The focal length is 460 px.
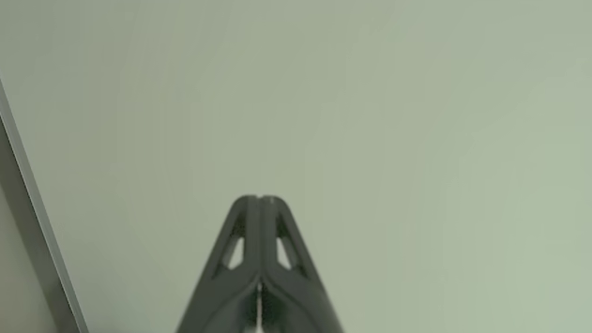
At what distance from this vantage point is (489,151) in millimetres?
631

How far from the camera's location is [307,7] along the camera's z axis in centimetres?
53.6

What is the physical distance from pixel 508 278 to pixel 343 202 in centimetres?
30.3

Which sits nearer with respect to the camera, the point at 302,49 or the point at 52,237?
the point at 302,49

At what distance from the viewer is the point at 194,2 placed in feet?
1.740

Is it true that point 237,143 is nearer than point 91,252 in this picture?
Yes

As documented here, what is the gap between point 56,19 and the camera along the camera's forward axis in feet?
1.748

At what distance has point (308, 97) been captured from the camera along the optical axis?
59.6 centimetres

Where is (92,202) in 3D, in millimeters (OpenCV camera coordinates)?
(-316, 55, 680)

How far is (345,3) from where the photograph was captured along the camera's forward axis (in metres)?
0.534

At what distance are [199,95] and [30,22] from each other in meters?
0.224

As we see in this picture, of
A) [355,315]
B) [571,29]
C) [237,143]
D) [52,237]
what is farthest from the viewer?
[355,315]

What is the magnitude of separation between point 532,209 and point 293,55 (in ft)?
1.322

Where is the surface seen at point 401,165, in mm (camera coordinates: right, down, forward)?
(142, -1, 650)

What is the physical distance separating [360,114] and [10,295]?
0.606m

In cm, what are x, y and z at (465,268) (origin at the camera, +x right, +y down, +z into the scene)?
(26.6, 16.2, 75.0)

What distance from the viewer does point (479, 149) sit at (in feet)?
2.069

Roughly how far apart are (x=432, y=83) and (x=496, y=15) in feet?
0.324

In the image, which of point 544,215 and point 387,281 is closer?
point 544,215

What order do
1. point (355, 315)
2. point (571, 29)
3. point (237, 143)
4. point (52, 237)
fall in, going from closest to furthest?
1. point (571, 29)
2. point (237, 143)
3. point (52, 237)
4. point (355, 315)

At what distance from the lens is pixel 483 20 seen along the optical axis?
0.539 meters

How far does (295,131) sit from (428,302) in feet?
1.296

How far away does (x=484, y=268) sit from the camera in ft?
2.455
